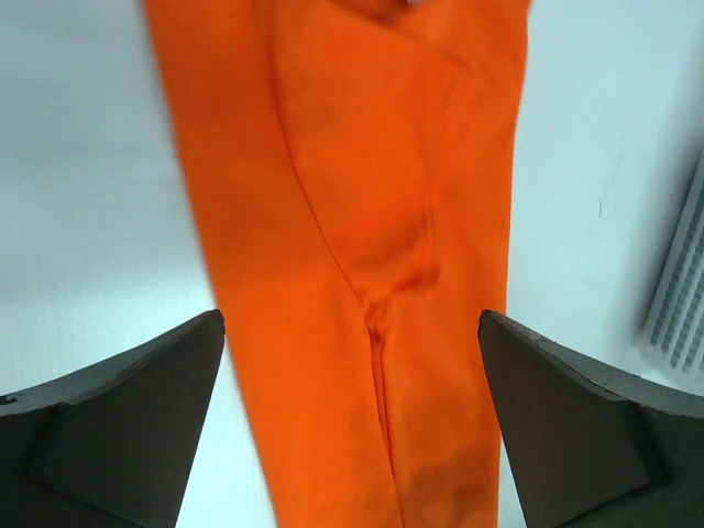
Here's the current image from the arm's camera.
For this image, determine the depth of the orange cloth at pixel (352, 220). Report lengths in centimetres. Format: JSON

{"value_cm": 26}

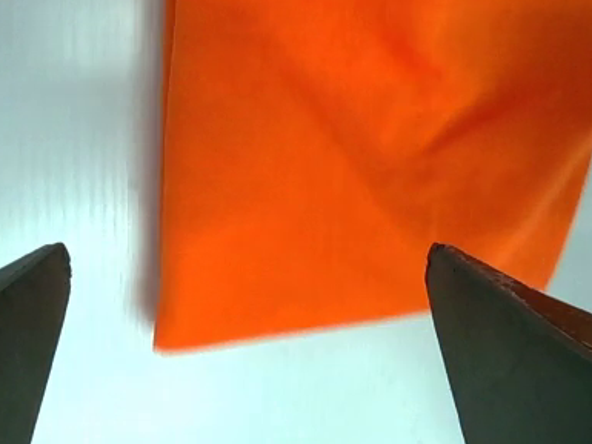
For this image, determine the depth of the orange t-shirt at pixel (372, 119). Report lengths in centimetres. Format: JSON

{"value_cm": 25}

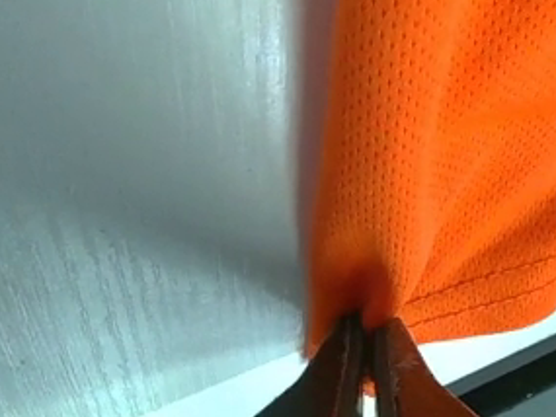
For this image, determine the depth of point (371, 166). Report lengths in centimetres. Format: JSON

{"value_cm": 12}

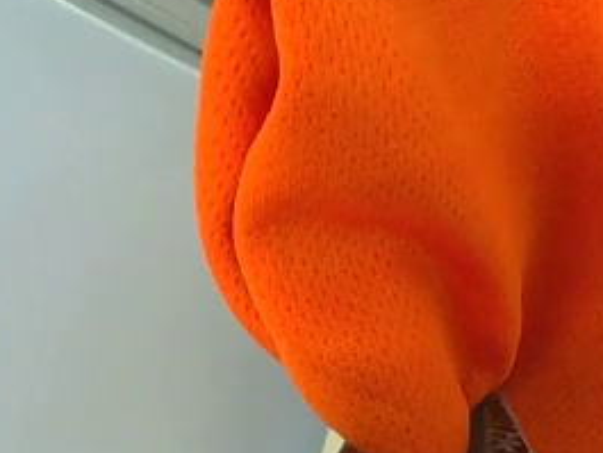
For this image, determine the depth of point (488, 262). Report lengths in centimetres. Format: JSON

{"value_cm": 11}

